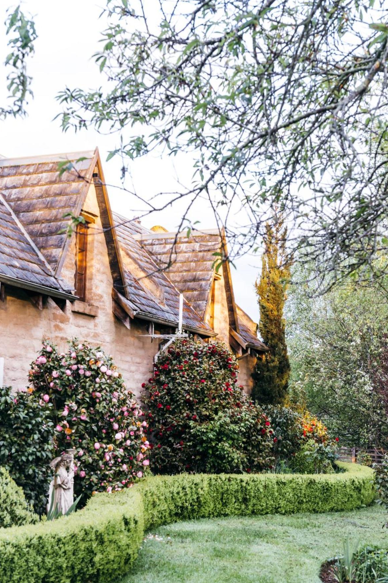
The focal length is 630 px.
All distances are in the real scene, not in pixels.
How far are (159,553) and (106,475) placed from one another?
1.52m

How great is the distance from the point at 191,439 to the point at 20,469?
566cm

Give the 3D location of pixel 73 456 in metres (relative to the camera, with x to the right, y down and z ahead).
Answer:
(-1.77, 2.43, 9.19)

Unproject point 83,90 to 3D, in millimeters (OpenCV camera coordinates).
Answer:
(-957, -1738, 5436)

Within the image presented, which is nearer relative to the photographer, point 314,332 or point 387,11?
point 387,11

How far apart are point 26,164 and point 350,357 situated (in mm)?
13784

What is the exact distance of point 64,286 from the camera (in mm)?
10690

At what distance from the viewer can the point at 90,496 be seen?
32.3 ft

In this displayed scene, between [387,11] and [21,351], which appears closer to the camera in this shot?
[387,11]

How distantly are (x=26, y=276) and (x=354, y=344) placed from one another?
14.8 metres

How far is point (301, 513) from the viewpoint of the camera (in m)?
14.2

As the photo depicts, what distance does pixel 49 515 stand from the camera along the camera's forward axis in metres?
8.37

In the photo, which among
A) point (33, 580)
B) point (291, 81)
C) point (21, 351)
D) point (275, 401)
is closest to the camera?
point (291, 81)

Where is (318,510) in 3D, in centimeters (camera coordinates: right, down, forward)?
(290, 511, 1465)

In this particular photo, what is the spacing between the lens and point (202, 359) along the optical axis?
14.7 meters

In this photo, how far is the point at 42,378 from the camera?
396 inches

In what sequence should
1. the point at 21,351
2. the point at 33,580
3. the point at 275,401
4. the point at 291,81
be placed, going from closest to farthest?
the point at 291,81
the point at 33,580
the point at 21,351
the point at 275,401

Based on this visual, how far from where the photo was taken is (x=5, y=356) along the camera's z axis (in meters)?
9.78

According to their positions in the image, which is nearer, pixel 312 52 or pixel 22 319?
pixel 312 52

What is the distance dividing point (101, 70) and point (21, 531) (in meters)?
4.86

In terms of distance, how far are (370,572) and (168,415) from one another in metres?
6.10

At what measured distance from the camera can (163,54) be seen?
5474mm

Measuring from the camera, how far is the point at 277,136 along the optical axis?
18.9 ft
